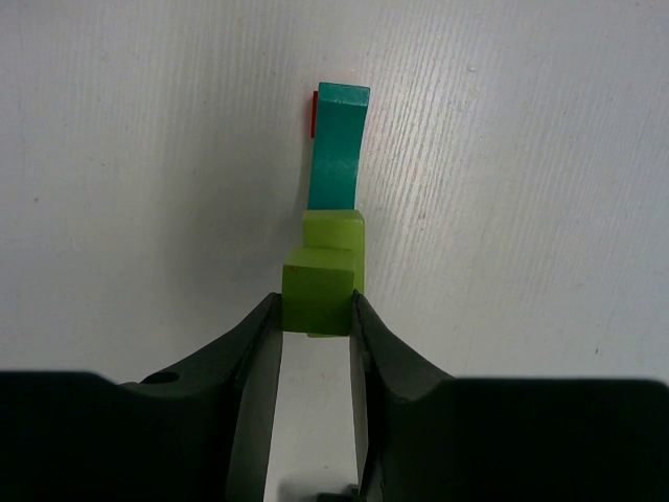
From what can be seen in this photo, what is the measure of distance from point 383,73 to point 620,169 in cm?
15.8

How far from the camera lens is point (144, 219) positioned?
0.842 feet

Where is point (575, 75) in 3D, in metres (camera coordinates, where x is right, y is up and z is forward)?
(0.141, 0.106, 0.237)

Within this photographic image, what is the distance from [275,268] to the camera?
0.266 meters

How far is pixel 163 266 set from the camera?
264 millimetres

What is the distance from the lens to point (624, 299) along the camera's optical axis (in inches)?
10.73

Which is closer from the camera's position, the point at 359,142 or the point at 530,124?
the point at 359,142

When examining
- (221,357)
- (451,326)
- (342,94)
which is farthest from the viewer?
(451,326)

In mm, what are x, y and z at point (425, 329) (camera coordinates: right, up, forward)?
(62, -49, 278)

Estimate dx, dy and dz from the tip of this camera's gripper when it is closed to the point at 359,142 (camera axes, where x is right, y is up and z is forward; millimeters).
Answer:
(19, 75, 60)

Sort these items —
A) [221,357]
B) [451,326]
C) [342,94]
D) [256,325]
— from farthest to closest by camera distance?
[451,326]
[342,94]
[256,325]
[221,357]

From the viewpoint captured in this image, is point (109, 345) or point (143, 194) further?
point (109, 345)

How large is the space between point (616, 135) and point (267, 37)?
0.216 meters

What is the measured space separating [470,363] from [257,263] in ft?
0.532

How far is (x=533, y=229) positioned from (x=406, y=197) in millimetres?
85

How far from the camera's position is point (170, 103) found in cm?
23.9

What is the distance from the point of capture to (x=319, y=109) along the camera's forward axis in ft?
0.647

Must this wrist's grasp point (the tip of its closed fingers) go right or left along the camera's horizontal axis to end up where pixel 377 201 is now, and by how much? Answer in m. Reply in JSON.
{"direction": "right", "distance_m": 0.033}

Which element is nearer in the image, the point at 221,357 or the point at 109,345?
the point at 221,357

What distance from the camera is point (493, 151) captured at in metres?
0.248

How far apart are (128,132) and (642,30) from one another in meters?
0.304

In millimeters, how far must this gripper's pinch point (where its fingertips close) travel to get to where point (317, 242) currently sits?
25

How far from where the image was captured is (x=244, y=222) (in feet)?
0.845

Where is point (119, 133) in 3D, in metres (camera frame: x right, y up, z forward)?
(-0.129, 0.074, 0.243)

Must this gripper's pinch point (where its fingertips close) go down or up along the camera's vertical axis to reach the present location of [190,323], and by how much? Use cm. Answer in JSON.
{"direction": "down", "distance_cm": 2.8}

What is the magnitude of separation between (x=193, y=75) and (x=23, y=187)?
0.128m

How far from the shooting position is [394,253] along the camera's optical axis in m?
0.264
